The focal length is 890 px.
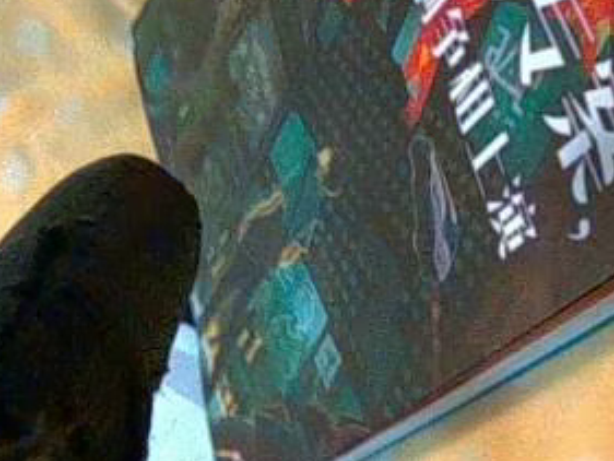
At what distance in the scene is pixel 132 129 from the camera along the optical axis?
9.91 inches

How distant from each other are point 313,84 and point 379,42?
0.081 feet

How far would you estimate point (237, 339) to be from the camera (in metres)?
0.206

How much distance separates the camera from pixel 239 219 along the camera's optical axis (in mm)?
201

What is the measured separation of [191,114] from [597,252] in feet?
0.445

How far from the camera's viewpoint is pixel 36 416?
0.068m

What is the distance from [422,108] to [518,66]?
0.080ft

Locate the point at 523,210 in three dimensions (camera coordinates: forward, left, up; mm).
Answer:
(118, -30, 3)

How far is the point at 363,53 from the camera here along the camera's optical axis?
0.154 meters

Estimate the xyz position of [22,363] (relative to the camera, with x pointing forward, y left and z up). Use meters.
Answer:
(0.070, 0.021, -0.010)

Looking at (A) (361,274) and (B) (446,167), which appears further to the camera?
(A) (361,274)

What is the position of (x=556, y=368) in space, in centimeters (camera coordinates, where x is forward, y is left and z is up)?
(13.4, -3.8, -2.1)

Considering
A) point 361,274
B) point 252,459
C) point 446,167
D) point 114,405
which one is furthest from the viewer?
point 252,459

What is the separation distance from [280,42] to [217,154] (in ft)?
0.123

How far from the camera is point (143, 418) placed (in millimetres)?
84

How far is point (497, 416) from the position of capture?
14.7 centimetres

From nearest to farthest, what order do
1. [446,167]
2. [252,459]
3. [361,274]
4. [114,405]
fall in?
[114,405]
[446,167]
[361,274]
[252,459]

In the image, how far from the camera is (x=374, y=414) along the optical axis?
15.8 centimetres

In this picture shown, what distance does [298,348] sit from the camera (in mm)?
182

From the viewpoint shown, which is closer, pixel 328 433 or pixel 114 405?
pixel 114 405

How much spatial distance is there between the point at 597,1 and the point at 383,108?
5.2 cm

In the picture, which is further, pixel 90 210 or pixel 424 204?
pixel 424 204

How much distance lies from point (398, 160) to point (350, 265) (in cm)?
2.5
